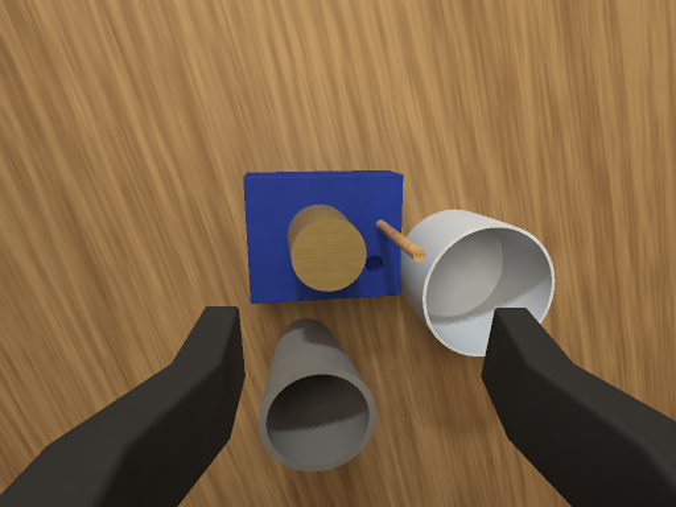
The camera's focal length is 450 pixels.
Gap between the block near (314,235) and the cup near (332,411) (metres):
0.021 metres
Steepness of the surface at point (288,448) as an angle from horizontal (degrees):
85°
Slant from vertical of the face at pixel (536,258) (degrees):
0°
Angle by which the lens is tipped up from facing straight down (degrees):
17°
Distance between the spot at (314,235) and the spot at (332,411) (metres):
0.114 metres
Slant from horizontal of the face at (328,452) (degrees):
85°
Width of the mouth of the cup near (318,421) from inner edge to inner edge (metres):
0.051 metres
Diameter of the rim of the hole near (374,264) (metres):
0.010 metres
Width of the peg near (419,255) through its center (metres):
0.006 metres
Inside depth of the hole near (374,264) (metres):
0.006 metres
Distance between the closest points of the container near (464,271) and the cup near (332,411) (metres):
0.046 metres
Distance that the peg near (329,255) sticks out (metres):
0.043 metres
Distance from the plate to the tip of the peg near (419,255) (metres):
0.068 metres
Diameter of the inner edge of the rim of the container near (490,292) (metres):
0.074 metres
